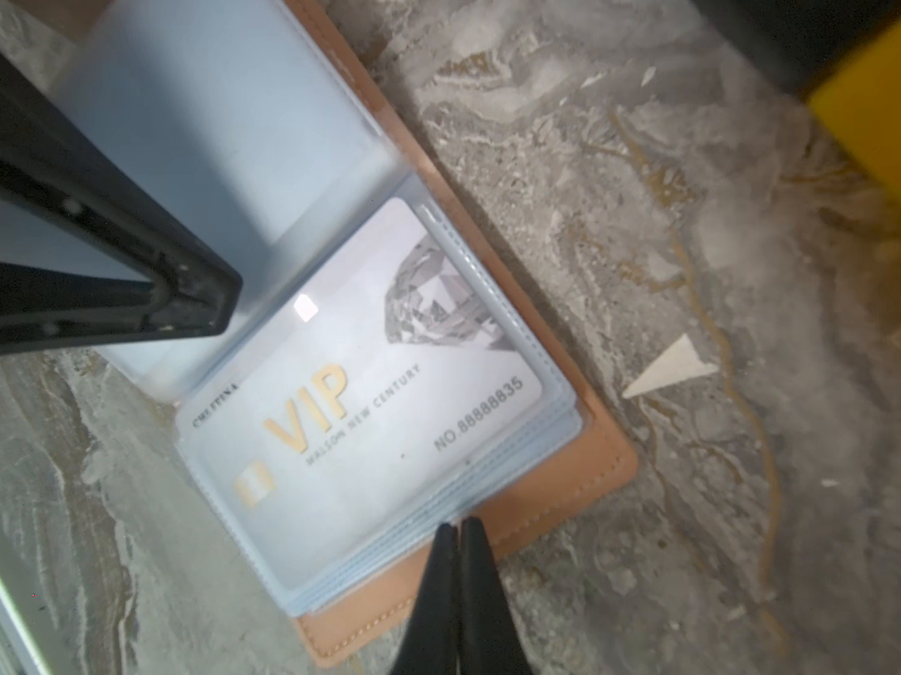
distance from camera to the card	10.0 cm
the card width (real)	5.7 cm
